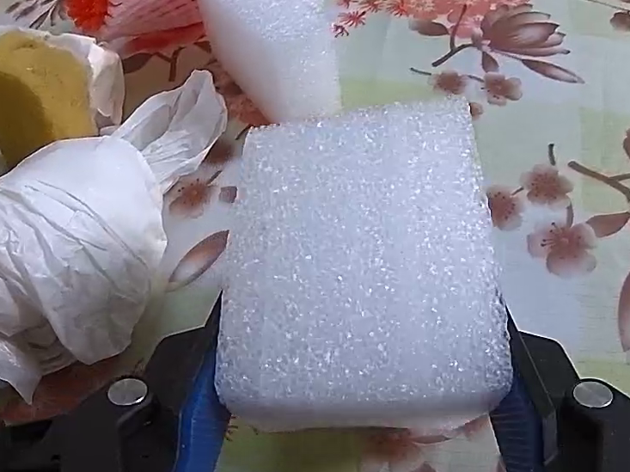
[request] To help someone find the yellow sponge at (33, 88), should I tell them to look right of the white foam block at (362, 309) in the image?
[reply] No
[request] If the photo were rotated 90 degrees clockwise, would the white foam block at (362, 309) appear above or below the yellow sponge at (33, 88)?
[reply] Below
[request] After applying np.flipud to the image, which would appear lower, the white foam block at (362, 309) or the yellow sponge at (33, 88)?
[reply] The yellow sponge
